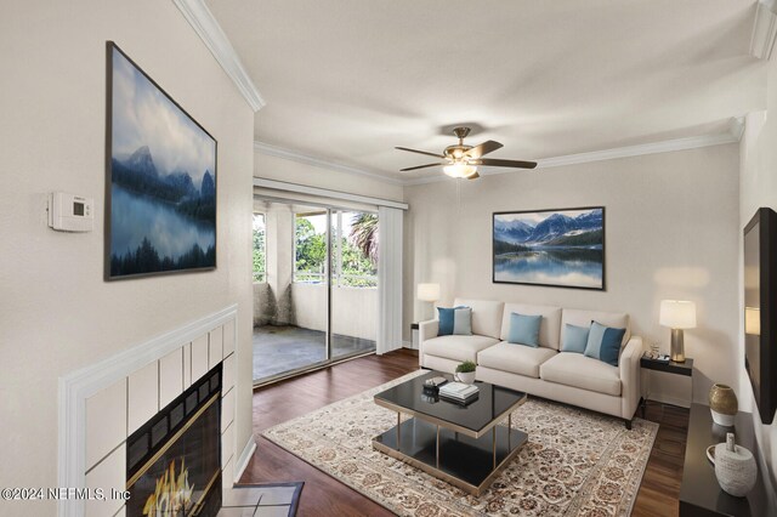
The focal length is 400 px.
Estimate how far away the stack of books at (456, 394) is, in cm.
307.8
